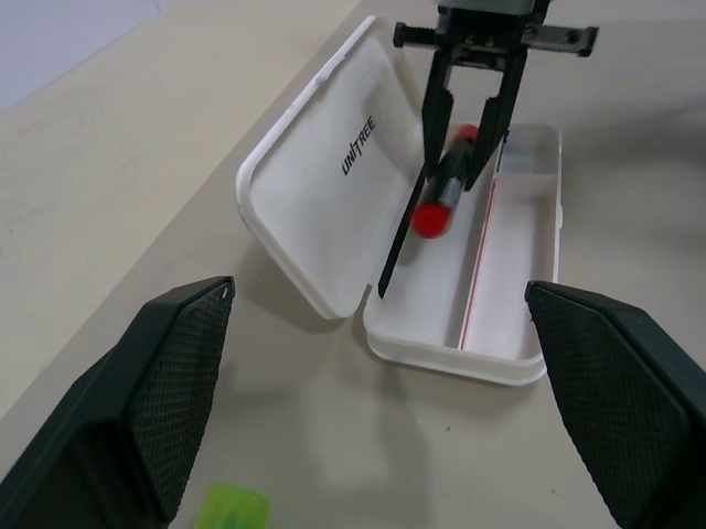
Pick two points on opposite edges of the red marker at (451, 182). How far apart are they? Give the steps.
True size ≈ 1.6 cm
Edges: (434, 176), (462, 187)
Size in pixels = √((462 − 434)² + (187 − 176)²) = 30 px
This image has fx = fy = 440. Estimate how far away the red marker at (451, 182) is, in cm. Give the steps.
Distance = focal length × true size / size in pixels = 440 × 1.6 / 30 = 23.5 cm
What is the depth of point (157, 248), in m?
0.297
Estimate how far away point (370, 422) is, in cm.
19.0
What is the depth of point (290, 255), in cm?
17.3
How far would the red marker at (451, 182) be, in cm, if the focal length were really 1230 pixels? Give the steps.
Distance = focal length × true size / size in pixels = 1230 × 1.6 / 30 = 65.6 cm
